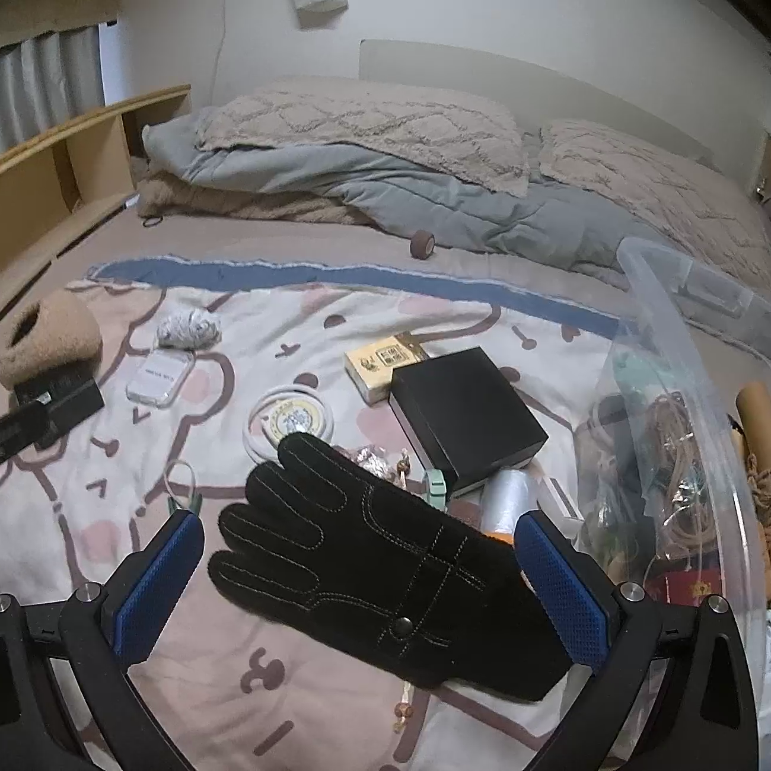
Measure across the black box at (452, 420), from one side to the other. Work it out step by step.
True size ≈ 10.3 cm
Opposite edges: (411, 444), (512, 387)
Size in pixels = √((512 − 411)² + (444 − 387)²) = 116 px
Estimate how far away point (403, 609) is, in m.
0.205
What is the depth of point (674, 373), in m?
0.135
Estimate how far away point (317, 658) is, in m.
0.209
